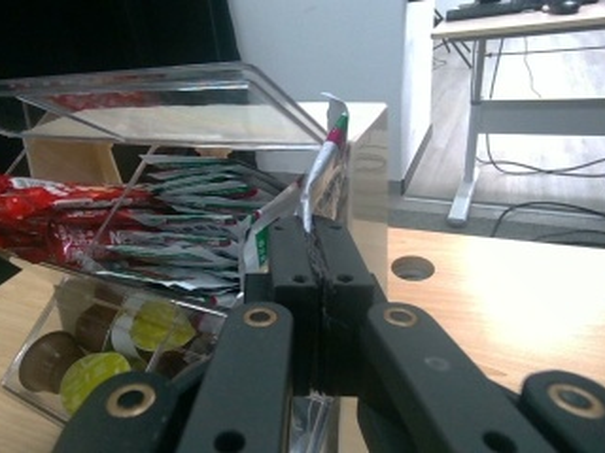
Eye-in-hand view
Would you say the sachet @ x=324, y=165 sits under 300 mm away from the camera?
yes

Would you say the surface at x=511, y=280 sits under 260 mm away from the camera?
no

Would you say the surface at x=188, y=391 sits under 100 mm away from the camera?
yes

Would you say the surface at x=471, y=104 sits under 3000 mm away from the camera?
yes

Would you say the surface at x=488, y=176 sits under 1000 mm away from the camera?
no

